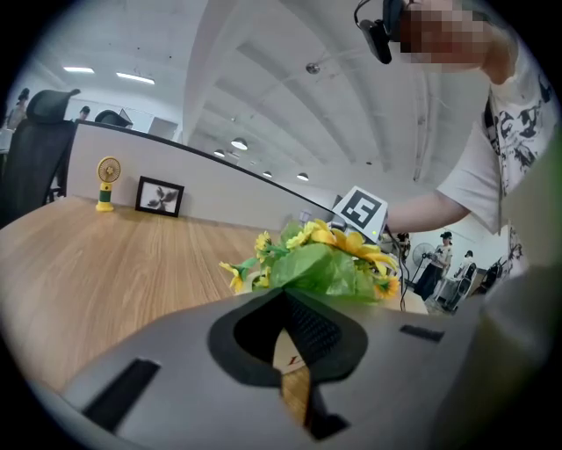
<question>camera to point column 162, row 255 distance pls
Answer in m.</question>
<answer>Around 0.201m.</answer>
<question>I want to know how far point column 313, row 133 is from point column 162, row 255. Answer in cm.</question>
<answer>Around 501.4cm.</answer>
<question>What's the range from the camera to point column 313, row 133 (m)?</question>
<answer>Around 3.900m.</answer>
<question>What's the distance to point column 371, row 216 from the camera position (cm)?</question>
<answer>Around 18.5cm.</answer>
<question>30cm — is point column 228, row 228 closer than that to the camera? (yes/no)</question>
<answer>No.</answer>
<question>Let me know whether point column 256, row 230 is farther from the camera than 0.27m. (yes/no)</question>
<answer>Yes.</answer>
